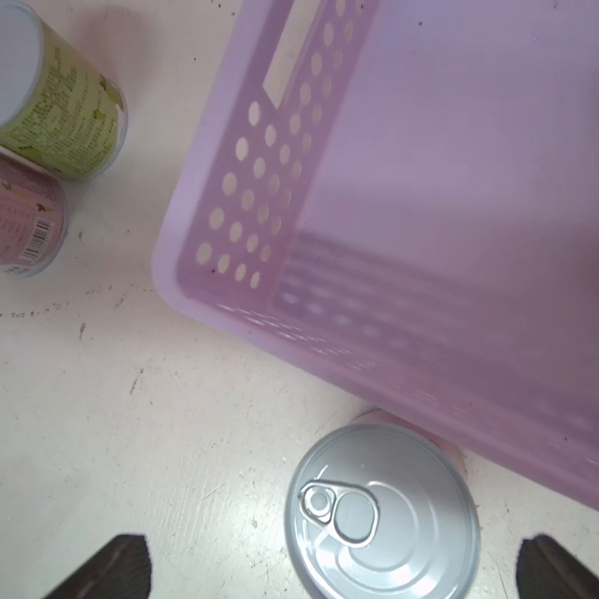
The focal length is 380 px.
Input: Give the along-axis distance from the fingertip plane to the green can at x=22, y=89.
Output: Approx. 0.187 m.
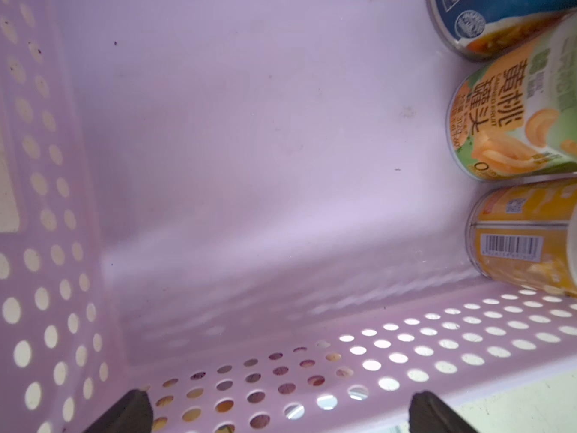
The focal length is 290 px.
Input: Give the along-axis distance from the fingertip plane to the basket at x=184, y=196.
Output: Approx. 0.100 m.
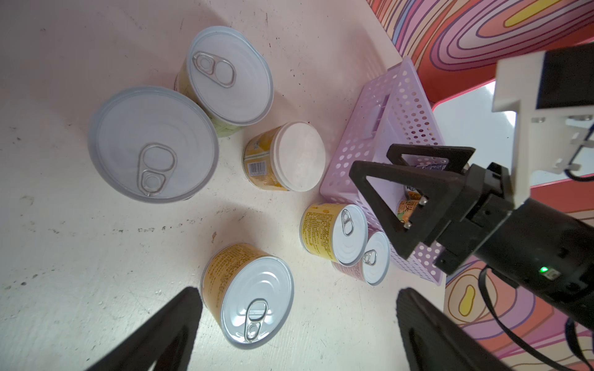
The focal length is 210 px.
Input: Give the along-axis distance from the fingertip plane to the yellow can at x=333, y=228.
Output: Approx. 0.137 m.
